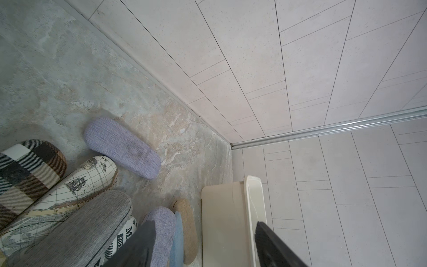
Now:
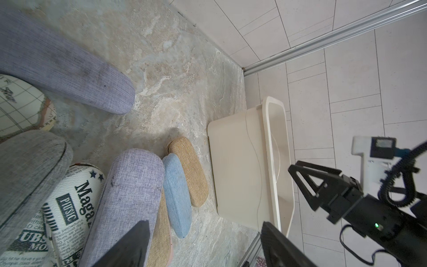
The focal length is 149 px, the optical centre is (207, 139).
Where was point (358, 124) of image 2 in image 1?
[318, 202]
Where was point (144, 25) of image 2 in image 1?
[171, 120]
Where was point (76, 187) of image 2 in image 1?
[126, 230]
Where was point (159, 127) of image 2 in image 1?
[168, 188]
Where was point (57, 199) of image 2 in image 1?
[117, 235]
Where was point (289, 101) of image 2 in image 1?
[267, 175]
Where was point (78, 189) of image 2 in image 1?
[127, 231]
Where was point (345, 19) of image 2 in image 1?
[299, 126]
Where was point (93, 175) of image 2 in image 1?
[134, 223]
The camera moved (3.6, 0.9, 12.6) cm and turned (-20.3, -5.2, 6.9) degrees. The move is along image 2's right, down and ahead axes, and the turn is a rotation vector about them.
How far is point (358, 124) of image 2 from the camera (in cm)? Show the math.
In image 1: (318, 202)
Lens distortion: small, but non-square pixels can throw off triangulation
Depth ~ 51.6 cm
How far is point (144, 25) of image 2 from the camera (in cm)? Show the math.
In image 1: (171, 120)
Lens distortion: small, but non-square pixels can throw off triangulation
Depth ~ 29.0 cm
